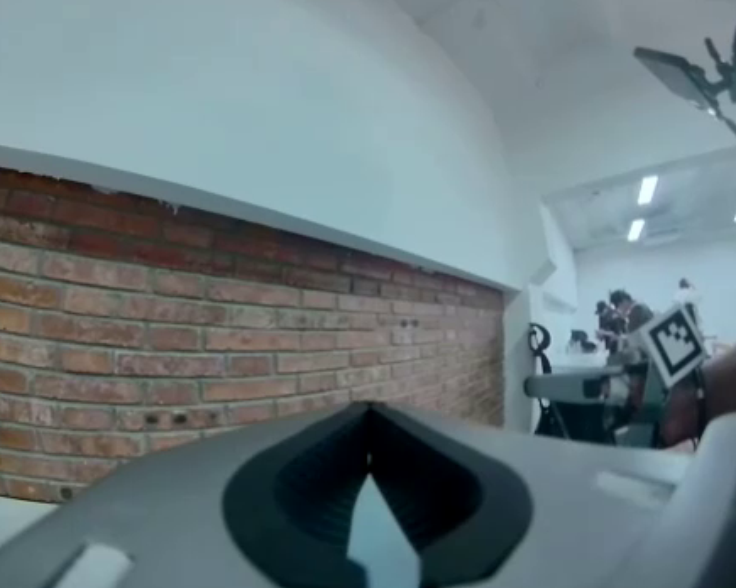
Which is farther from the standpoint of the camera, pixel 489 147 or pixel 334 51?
pixel 489 147

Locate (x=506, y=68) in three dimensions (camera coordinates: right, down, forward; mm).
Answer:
(1129, -1784, 1476)

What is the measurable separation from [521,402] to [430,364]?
0.970 metres

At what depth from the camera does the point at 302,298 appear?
0.665 metres

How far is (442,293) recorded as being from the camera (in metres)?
1.146

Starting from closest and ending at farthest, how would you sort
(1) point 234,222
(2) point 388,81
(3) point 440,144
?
(1) point 234,222 → (2) point 388,81 → (3) point 440,144

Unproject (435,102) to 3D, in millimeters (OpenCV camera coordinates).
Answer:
(356, -983, 1103)

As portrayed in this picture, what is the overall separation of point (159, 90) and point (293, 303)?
56.9 centimetres

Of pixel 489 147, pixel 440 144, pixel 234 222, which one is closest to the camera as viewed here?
pixel 234 222

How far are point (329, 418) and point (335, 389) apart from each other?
651mm

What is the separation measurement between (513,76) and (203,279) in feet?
8.412

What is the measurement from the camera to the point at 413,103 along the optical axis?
941 millimetres

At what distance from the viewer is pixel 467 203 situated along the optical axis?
1139 millimetres

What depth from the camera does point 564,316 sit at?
3159 mm

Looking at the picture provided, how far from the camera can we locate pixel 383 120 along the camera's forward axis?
2.548 feet

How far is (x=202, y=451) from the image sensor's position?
64 mm

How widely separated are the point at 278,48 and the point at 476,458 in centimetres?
89.3

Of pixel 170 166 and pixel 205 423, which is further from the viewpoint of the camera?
pixel 205 423

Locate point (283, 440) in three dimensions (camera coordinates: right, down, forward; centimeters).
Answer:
(-2.7, 4.8, 7.6)

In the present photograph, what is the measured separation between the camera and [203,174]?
396 millimetres

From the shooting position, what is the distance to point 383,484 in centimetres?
9.7

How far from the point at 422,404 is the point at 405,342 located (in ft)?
0.883

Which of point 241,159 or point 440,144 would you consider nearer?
point 241,159
